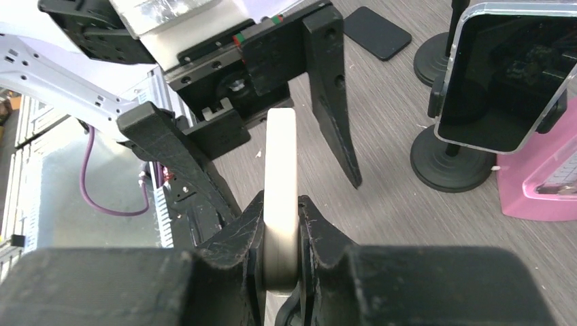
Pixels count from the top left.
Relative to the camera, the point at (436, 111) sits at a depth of 11 inches.
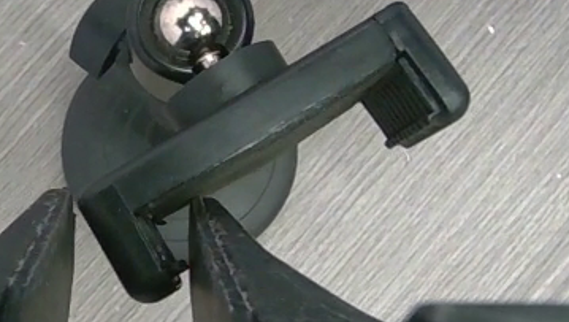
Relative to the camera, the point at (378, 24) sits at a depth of 5 inches.
